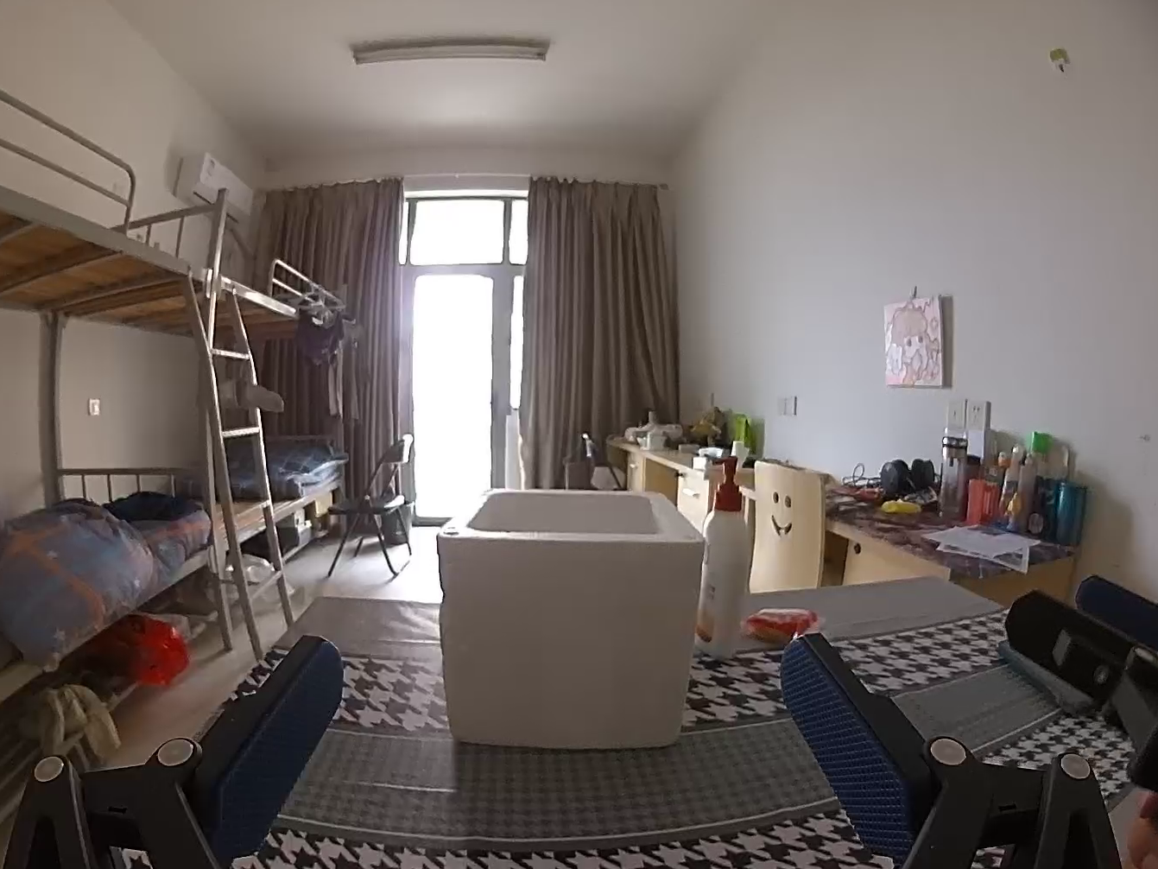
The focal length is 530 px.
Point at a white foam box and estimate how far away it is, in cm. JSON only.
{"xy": [567, 593], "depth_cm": 33.0}
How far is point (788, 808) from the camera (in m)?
0.273
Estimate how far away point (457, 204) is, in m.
3.789
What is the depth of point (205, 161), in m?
2.315
